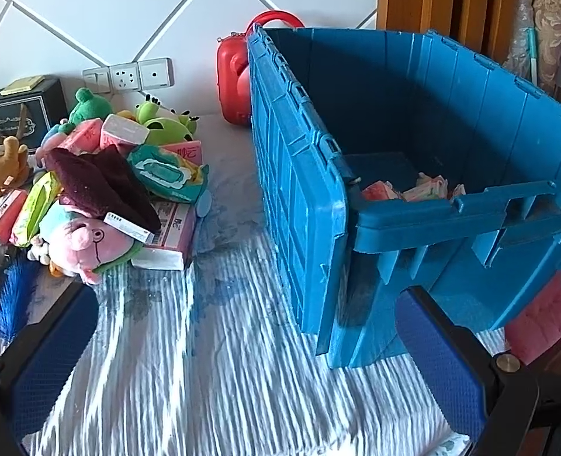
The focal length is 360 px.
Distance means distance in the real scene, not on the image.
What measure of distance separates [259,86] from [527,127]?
1.363 ft

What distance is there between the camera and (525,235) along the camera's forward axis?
0.856ft

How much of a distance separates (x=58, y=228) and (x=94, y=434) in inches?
12.11

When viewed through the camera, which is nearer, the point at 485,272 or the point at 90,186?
the point at 485,272

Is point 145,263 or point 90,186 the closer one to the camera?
point 90,186

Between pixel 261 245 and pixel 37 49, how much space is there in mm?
834

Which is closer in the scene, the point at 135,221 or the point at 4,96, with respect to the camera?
the point at 135,221

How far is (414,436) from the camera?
372 mm

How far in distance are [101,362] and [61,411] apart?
9.4cm

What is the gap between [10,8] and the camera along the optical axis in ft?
2.085

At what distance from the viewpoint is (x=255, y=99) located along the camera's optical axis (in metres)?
0.557

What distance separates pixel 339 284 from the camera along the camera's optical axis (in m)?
0.250

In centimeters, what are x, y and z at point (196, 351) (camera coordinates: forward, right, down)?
(45.5, -10.9, 16.7)

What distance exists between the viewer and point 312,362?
452mm

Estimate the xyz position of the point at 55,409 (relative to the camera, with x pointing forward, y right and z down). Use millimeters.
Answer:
(358, -279, 249)

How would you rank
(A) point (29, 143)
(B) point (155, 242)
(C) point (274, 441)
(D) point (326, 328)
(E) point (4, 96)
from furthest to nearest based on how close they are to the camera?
1. (A) point (29, 143)
2. (E) point (4, 96)
3. (B) point (155, 242)
4. (C) point (274, 441)
5. (D) point (326, 328)

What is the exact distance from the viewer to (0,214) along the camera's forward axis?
54.6 cm

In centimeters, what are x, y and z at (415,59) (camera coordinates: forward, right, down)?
(70.3, 31.2, -36.5)

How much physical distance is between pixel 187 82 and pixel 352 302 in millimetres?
855

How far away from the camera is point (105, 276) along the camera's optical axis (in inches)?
21.06

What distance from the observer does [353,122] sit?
0.779 metres

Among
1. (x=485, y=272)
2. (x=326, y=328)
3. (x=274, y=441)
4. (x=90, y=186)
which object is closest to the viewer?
(x=326, y=328)

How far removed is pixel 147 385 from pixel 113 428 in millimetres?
76
